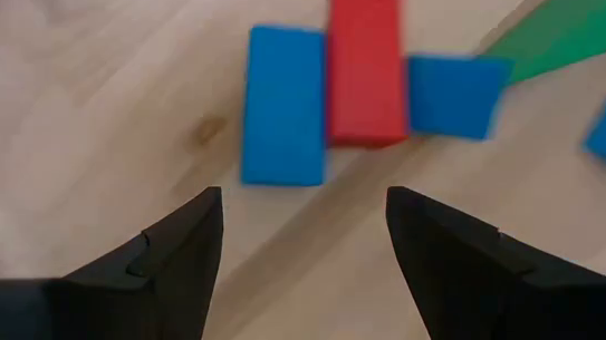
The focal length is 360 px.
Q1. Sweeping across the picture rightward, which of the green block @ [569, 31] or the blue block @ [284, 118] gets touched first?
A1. The blue block.

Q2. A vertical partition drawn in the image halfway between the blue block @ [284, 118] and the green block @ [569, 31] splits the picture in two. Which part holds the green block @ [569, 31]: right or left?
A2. Right.

